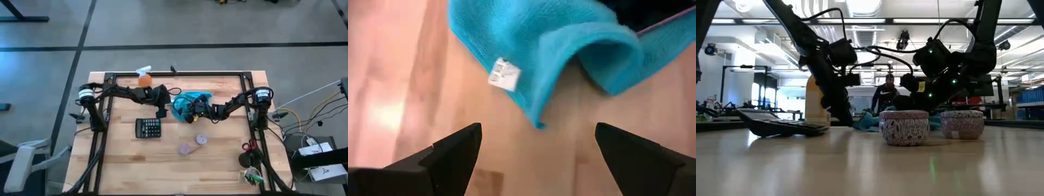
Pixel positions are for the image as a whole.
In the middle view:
I want to know the distance between the gripper fingertips and the small white tag located at (504, 74). Tell me briefly.
The distance separating the small white tag located at (504, 74) from the fingertips is 0.049 m.

